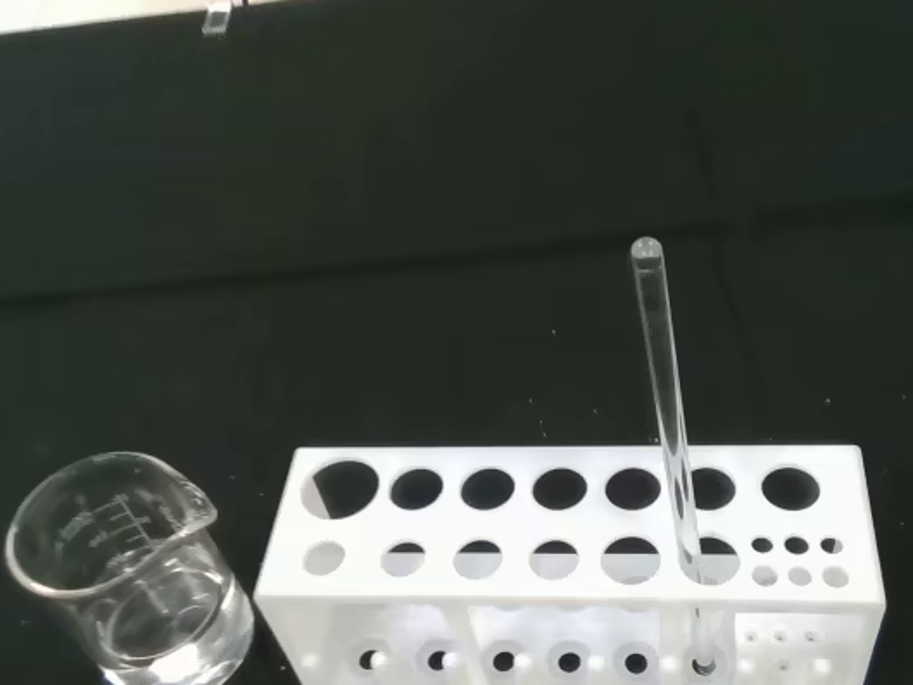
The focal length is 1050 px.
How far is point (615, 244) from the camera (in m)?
0.631
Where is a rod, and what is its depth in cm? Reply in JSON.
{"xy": [670, 444], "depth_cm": 31.3}
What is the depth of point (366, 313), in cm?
61.0
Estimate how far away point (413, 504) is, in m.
0.426
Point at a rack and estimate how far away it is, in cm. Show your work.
Pixel: (568, 582)
Opposite edges: (264, 616), (882, 616)
Size in the image = 882 − 264 = 618 px
Actual size ≈ 22.5 cm
Depth = focal length × actual size ÷ size in the image = 1050 × 22.5 ÷ 618 = 38.2 cm
